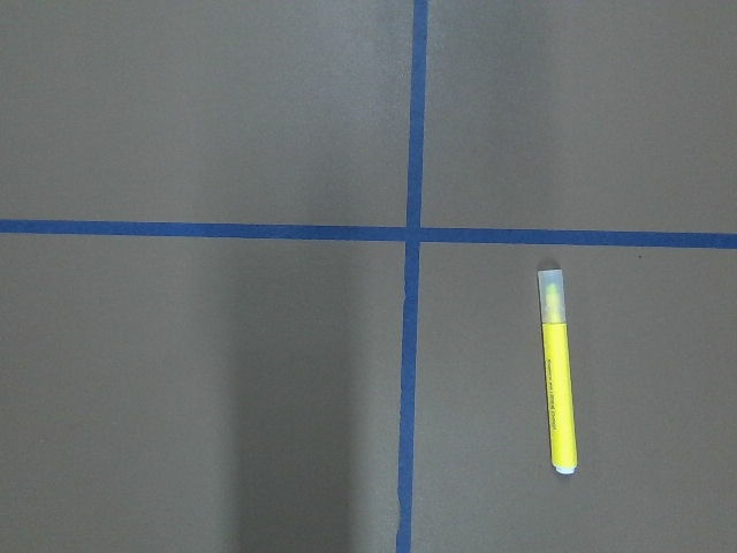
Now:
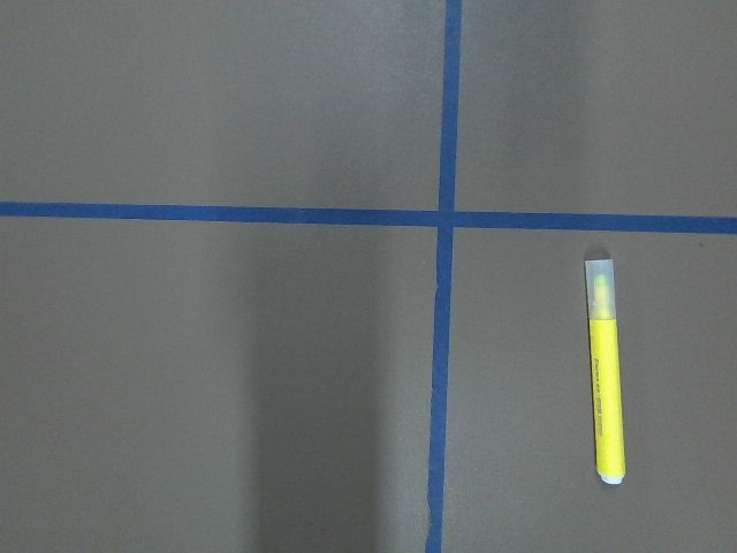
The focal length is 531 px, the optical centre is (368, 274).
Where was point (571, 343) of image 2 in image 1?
[527, 346]
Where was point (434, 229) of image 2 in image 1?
[402, 244]
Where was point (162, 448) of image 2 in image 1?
[148, 451]
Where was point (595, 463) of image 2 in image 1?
[550, 455]
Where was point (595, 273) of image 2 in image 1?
[547, 282]
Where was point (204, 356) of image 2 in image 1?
[188, 363]
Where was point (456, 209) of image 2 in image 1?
[422, 225]
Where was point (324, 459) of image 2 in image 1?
[301, 458]
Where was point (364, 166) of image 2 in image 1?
[338, 186]
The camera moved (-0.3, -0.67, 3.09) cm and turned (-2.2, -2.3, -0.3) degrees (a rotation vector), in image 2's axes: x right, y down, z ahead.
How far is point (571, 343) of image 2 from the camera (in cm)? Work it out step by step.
In image 1: (527, 346)
Lens distortion: small
Corrected for the turn = (527, 346) rotated by (2.2, 2.3, 0.3) degrees = (549, 327)
Disparity in x = 549 − 571 = -22 px
Pixels from centre = 549 − 368 = 181 px
Depth = (focal length × move right − pixels from centre × move ahead) / disparity = (531 × (-0.3) − 181 × 3.09) / (-22) = (-159.3 − 559.29) / (-22) = -718.59 / (-22) = 32.7 cm
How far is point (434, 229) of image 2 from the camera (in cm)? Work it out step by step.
In image 1: (402, 244)
Lens distortion: small
Corrected for the turn = (402, 244) rotated by (2.2, 2.3, 0.3) degrees = (424, 224)
Disparity in x = 424 − 434 = -10 px
Pixels from centre = 424 − 368 = 56 px
Depth = (focal length × move right − pixels from centre × move ahead) / disparity = (531 × (-0.3) − 56 × 3.09) / (-10) = (-159.3 − 173.04) / (-10) = -332.34 / (-10) = 33.2 cm
